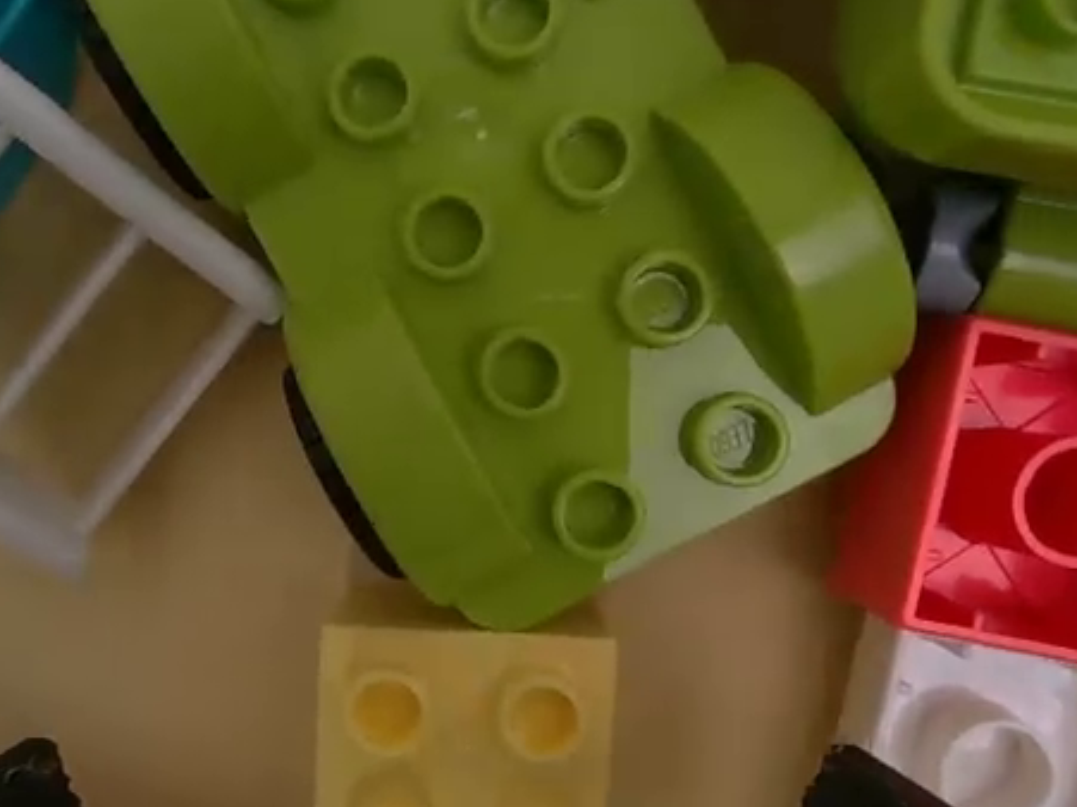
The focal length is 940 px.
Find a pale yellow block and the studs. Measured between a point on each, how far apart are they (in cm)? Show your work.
Pale yellow block: pixel (462, 801), depth ≈ 10.3 cm
Studs: pixel (538, 717), depth ≈ 10.3 cm
Gap in the image plane ≈ 1.3 cm
Depth gap = 10.3 - 10.3 = 0.0 cm
Straight-line distance = √(gap in the image plane² + depth gap²) = √(1.3² + 0.0²) = 1.3 cm
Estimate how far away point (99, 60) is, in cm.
10.3
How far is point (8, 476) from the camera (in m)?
0.118
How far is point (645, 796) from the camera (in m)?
0.121
